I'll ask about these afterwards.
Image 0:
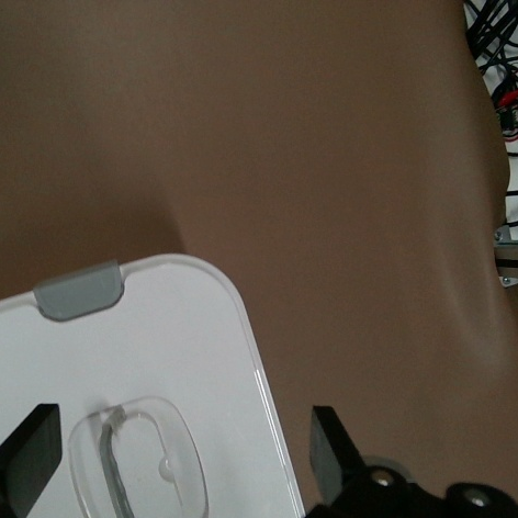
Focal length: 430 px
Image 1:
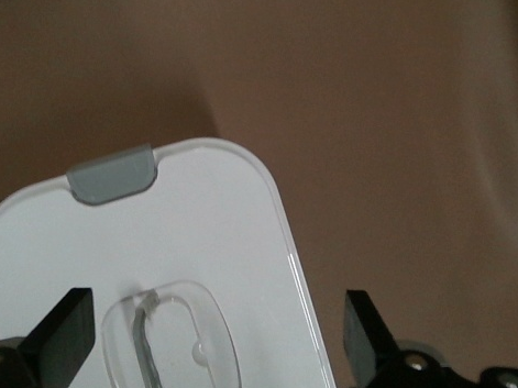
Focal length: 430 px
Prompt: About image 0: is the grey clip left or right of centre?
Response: left

